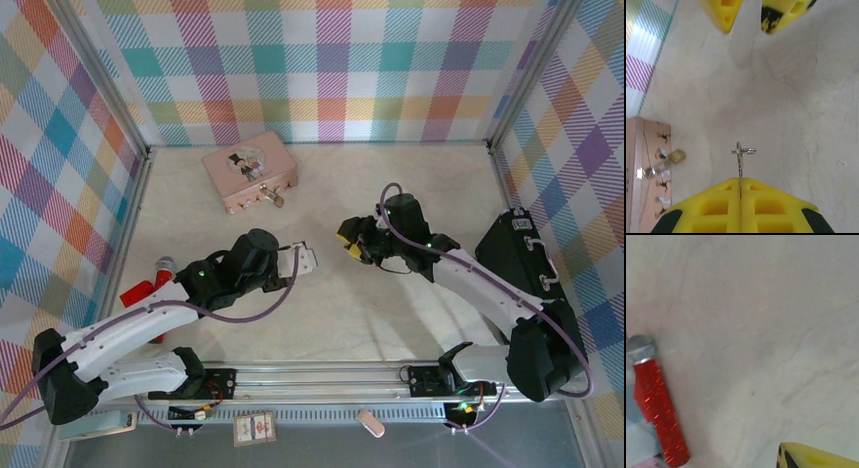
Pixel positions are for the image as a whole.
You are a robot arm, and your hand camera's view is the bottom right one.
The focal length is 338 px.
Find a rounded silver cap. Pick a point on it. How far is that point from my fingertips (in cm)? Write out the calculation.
Where the fingertips would meet: at (700, 459), depth ≈ 9.3 cm
Rounded silver cap: at (641, 349), depth ≈ 55.3 cm
Ahead = object depth - fingertip depth = 55.3 - 9.3 = 46.0 cm
Right of the fingertips ≈ -9.0 cm
Down from the fingertips ≈ -0.8 cm
Distance = √(ahead² + right² + down²) = √(46.0² + (-9.0)² + (-0.8)²) = 46.9 cm
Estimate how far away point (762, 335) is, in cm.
32.8
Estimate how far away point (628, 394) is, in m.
0.758
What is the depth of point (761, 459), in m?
0.387
